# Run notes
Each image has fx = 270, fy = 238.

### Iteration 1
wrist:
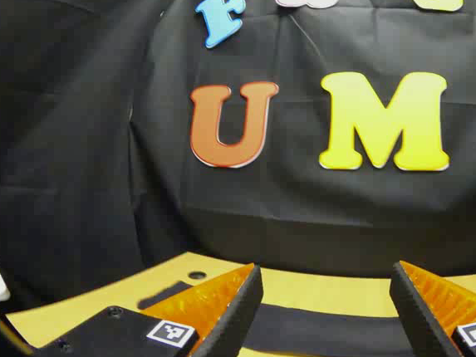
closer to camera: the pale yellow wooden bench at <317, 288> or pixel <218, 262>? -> the pale yellow wooden bench at <317, 288>
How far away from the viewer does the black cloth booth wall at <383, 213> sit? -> ~57.3 cm
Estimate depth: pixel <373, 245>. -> ~59.3 cm
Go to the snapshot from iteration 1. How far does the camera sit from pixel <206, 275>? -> ~72.9 cm
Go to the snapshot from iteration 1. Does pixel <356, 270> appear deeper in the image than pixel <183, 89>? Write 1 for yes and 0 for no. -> 0

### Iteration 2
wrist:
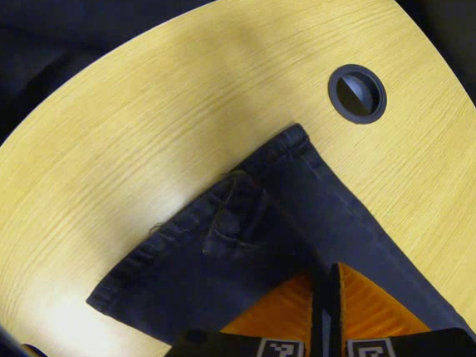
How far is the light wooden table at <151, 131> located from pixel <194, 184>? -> ~5.2 cm
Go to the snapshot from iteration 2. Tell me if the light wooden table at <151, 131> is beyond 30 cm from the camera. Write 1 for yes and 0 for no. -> 0

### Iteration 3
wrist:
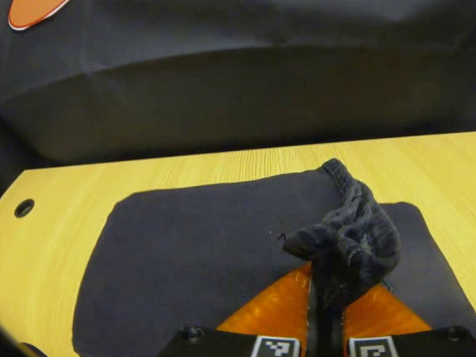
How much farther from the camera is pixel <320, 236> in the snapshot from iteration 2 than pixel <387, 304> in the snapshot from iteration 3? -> 9.3 cm
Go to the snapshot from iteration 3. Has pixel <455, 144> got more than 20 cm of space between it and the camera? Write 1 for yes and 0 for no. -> 1
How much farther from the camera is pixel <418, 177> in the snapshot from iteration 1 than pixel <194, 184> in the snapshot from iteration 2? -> 34.7 cm
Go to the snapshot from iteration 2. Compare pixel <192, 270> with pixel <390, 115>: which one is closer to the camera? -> pixel <192, 270>
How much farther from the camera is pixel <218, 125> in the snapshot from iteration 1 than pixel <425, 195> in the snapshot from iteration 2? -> 57.3 cm
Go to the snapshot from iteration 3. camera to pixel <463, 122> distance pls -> ~40.6 cm
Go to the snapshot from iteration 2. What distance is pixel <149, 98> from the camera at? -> ~18.0 cm
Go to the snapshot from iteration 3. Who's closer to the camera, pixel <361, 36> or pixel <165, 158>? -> pixel <361, 36>
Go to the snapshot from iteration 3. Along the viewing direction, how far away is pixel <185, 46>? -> ~36.5 cm
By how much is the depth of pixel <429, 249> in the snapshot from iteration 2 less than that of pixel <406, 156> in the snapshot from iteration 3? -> 16.2 cm
